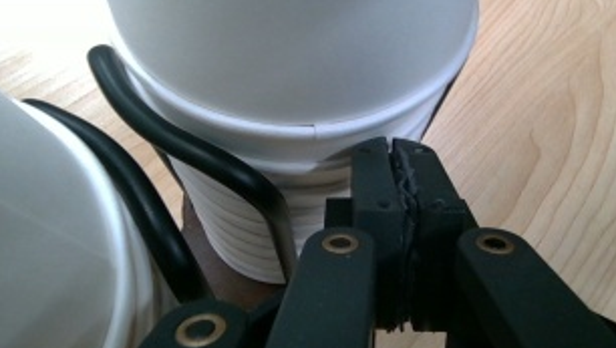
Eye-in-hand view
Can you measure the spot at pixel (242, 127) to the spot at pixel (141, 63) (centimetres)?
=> about 2.7 cm
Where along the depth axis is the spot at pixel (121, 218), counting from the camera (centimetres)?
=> about 8.4 cm
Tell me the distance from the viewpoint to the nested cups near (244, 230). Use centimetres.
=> about 13.7 cm
